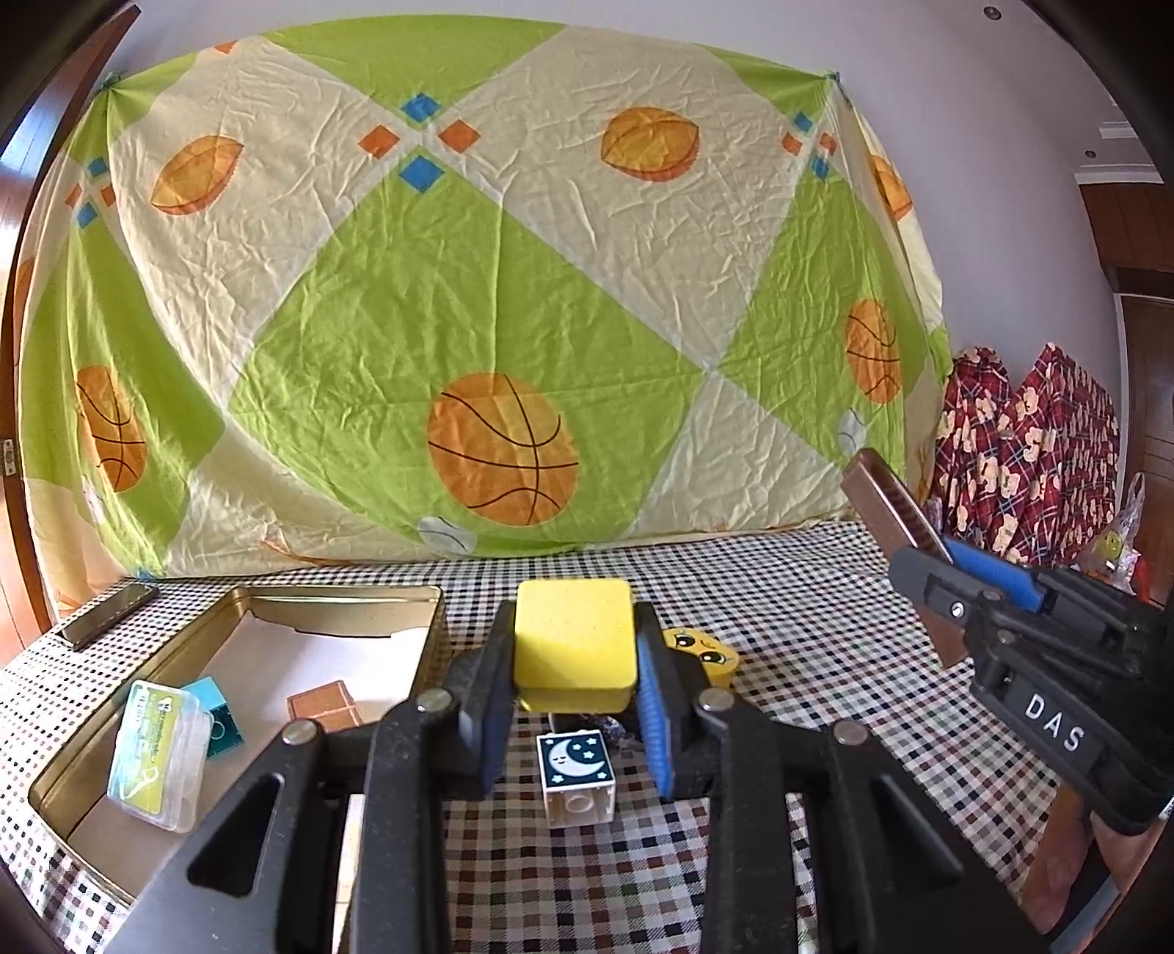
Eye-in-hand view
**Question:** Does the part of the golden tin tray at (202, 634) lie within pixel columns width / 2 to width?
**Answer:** No

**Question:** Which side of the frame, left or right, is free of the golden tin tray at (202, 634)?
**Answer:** Right

